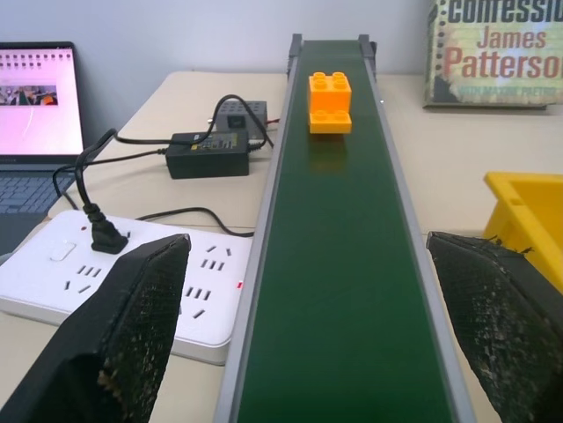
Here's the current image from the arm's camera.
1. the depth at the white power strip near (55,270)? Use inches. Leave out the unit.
10.0
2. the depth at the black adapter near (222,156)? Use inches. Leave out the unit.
14.6
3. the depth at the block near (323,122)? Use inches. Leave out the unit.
11.2
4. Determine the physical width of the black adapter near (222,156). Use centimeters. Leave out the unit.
4.0
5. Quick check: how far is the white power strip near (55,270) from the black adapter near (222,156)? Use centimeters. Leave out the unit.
18.6
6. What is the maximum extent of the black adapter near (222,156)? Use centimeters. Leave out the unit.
8.7
